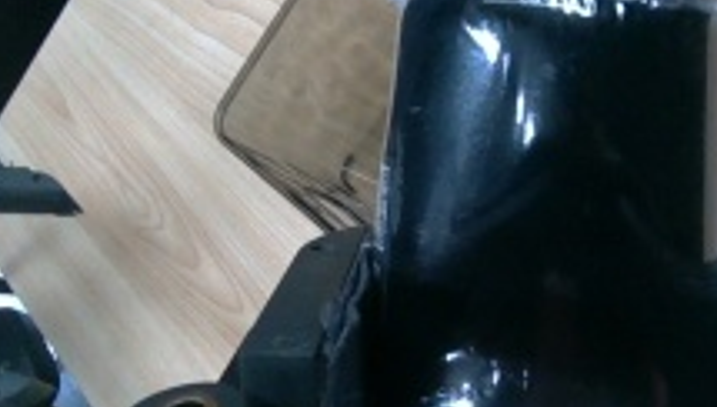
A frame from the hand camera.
**Give me the range from the camera to the black pack located at 551,175. Reply in plain English.**
The black pack located at 551,175 sits 7.7 centimetres from the camera.

**Which is at a greater distance from the camera, the spot at pixel 21,188 or the spot at pixel 658,388? Reply in plain English.**
Of the spot at pixel 21,188 and the spot at pixel 658,388, the one sitting further away is the spot at pixel 21,188.

**Now find how far the spot at pixel 338,405 is from the black pack located at 551,175. Reply in plain English.**
A straight line from the black pack located at 551,175 to the spot at pixel 338,405 would be 3.3 centimetres long.

**How far away from the viewer does the spot at pixel 648,311 sit? Reply in plain English.**
Measured from the camera, the spot at pixel 648,311 is 7.6 centimetres away.

**Tell me the distance between the camera and the spot at pixel 338,405. Reply in plain English.**
The camera sees the spot at pixel 338,405 at a depth of 7.6 centimetres.

